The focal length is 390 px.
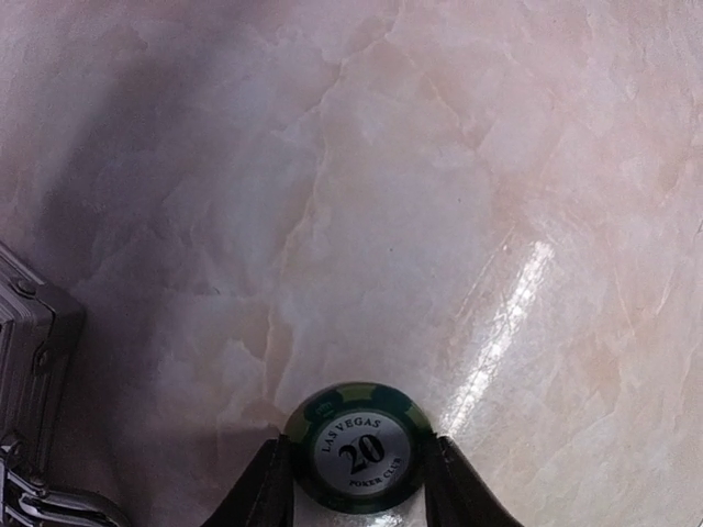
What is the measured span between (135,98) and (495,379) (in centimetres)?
13.5

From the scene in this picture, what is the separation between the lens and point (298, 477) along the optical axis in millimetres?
91

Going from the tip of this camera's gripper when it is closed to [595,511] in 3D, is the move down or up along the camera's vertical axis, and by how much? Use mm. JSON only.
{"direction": "down", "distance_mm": 38}

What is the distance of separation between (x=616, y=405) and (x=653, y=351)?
2.3cm

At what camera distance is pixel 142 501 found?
0.095m

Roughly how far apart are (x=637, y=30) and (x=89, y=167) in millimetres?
207

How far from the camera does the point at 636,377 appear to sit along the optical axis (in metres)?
0.102

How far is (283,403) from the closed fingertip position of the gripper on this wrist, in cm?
2.4

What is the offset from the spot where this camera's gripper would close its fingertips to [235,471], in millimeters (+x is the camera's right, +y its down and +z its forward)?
(-35, 8, 2)

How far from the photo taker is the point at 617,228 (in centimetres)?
10.3

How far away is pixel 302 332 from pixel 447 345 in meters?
0.038

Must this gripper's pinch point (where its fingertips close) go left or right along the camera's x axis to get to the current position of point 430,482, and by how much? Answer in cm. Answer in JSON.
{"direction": "right", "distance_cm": 1.8}

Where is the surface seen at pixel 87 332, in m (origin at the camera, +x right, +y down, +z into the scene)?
(-0.079, 0.020, 0.096)

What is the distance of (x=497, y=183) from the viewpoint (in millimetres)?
102

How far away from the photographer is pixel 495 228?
10.2 centimetres

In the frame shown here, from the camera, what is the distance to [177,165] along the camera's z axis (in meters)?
0.099

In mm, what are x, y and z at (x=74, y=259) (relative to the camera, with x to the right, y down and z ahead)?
(-84, -1, 96)

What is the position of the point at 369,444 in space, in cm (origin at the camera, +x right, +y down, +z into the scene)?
(0.4, 4.5, 9.0)

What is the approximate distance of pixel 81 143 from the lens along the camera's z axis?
98mm

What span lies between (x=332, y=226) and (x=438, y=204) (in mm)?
29

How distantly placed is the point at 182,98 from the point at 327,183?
0.051 metres

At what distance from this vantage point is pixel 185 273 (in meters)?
0.098
